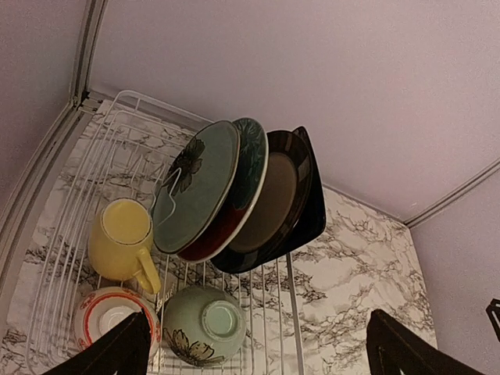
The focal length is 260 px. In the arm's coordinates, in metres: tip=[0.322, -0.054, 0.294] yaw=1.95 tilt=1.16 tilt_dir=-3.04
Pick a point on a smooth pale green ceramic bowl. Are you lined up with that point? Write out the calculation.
Smooth pale green ceramic bowl: pixel (204, 319)
Where the gripper would land, going straight down: (142, 345)
Gap right in the image: about 0.057 m
Gap up in the image: about 0.038 m
Image right, in the arm's axes = (cos(yaw), sin(yaw)) = (cos(1.95), sin(1.95)) = (-0.370, 0.929)
Image up, in the arm's axes = (-sin(yaw), cos(yaw)) = (-0.929, -0.370)
Move = gap right * image right + gap up * image up = 0.057 * (-0.370, 0.929) + 0.038 * (-0.929, -0.370) = (-0.056, 0.039) m
Goal = tip + move = (0.322, -0.054) + (-0.056, 0.039) = (0.266, -0.015) m
Distance to move = sqrt((-0.056)^2 + 0.039^2) = 0.068 m
Lined up (within 0.02 m)? 0.068 >= 0.02, so no
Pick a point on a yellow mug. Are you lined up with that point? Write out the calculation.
Yellow mug: pixel (120, 240)
Where the gripper would land, going straight down: (142, 345)
Gap right in the image: about -0.057 m
Gap up in the image: about 0.092 m
Image right, in the arm's axes = (cos(yaw), sin(yaw)) = (cos(1.95), sin(1.95)) = (-0.370, 0.929)
Image up, in the arm's axes = (-sin(yaw), cos(yaw)) = (-0.929, -0.370)
Move = gap right * image right + gap up * image up = -0.057 * (-0.370, 0.929) + 0.092 * (-0.929, -0.370) = (-0.064, -0.087) m
Goal = tip + move = (0.322, -0.054) + (-0.064, -0.087) = (0.258, -0.141) m
Distance to move = sqrt((-0.064)^2 + (-0.087)^2) = 0.108 m
Lined up (within 0.02 m)? 0.108 >= 0.02, so no
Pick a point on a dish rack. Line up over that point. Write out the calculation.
Dish rack: pixel (126, 150)
Where the gripper would land, going straight down: (142, 345)
Gap right in the image: about -0.099 m
Gap up in the image: about 0.318 m
Image right, in the arm's axes = (cos(yaw), sin(yaw)) = (cos(1.95), sin(1.95)) = (-0.370, 0.929)
Image up, in the arm's axes = (-sin(yaw), cos(yaw)) = (-0.929, -0.370)
Move = gap right * image right + gap up * image up = -0.099 * (-0.370, 0.929) + 0.318 * (-0.929, -0.370) = (-0.259, -0.210) m
Goal = tip + move = (0.322, -0.054) + (-0.259, -0.210) = (0.063, -0.264) m
Distance to move = sqrt((-0.259)^2 + (-0.210)^2) = 0.333 m
Lined up before moving (within 0.02 m)? 0.333 >= 0.02, so no
